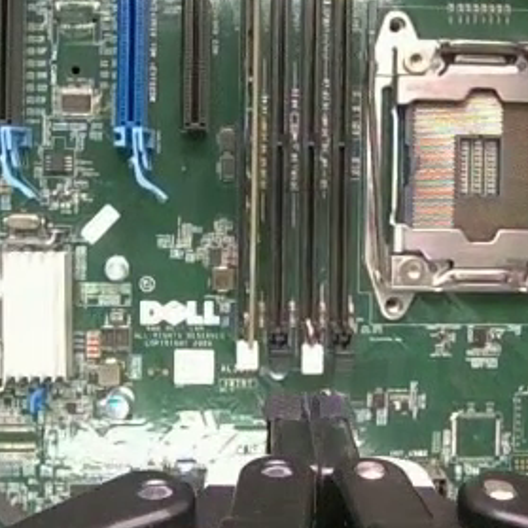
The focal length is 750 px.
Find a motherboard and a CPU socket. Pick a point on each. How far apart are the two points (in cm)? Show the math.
Motherboard: pixel (279, 122), depth: about 24.7 cm
CPU socket: pixel (477, 123), depth: about 25.1 cm
Gap across the image: about 6.7 cm
Depth gap = 25.1 - 24.7 = 0.4 cm
Distance = sqrt(gap across the image^2 + depth gap^2) = sqrt(6.7^2 + 0.4^2) = 6.7 cm
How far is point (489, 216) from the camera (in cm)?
25.1
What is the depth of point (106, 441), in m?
0.248
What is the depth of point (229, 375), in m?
0.251
